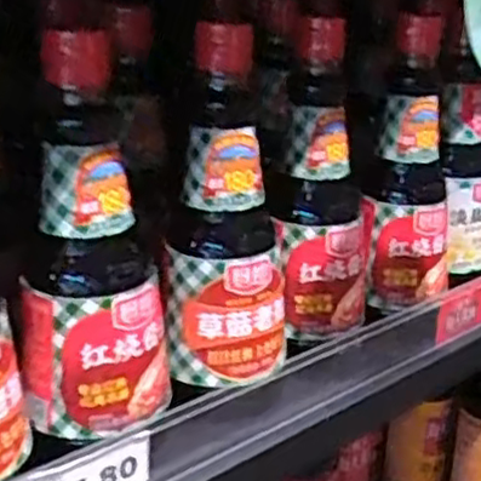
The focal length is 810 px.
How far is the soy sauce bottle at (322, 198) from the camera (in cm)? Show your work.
Opposite edges: (302, 18), (328, 338)
Real span ≈ 19.7 cm
Span in pixels = √((328 − 302)² + (338 − 18)²) = 321 px
Depth = focal length × real span ÷ span in pixels = 810 × 19.7 ÷ 321 = 49.7 cm
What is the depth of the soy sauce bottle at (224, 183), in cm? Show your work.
Opposite edges: (208, 21), (226, 387)
Real span ≈ 20.3 cm
Span in pixels = √((226 − 208)² + (387 − 21)²) = 366 px
Depth = focal length × real span ÷ span in pixels = 810 × 20.3 ÷ 366 = 44.9 cm
